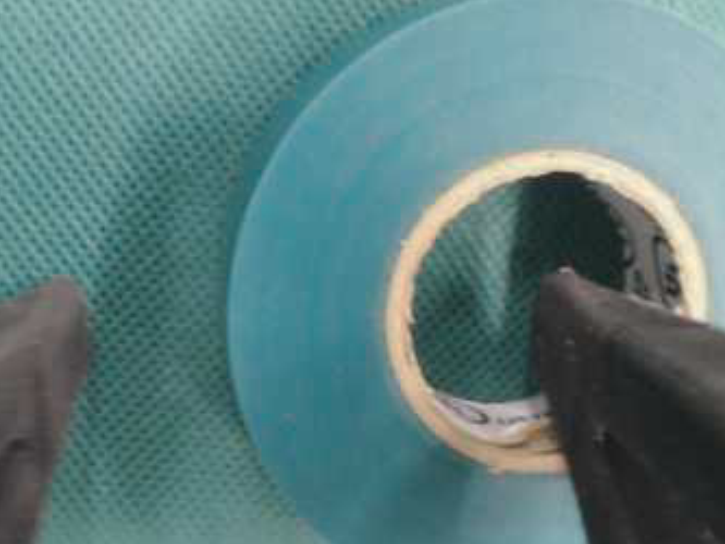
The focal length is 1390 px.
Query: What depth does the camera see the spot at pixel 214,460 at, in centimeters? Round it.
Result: about 17 centimeters
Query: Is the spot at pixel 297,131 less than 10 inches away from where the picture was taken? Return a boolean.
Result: true
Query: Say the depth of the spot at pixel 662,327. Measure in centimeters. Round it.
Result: about 14 centimeters
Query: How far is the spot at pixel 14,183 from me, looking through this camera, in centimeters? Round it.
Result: about 16 centimeters
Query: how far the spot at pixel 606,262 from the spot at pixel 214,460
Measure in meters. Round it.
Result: about 0.05 meters
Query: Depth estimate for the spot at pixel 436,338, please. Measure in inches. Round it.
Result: about 7 inches
